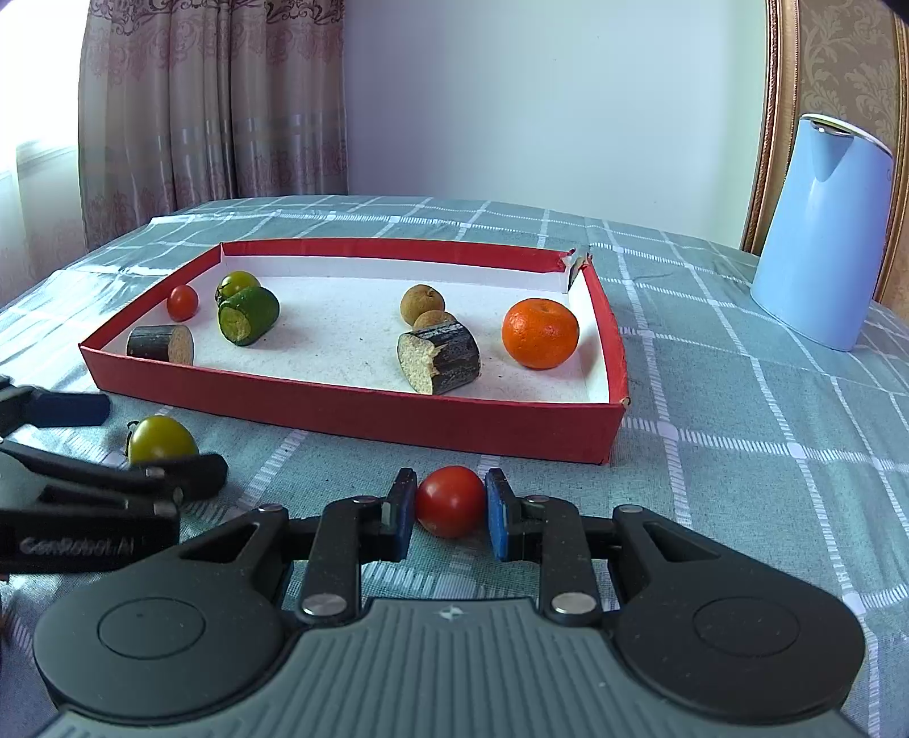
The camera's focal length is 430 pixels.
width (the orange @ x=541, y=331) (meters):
0.045
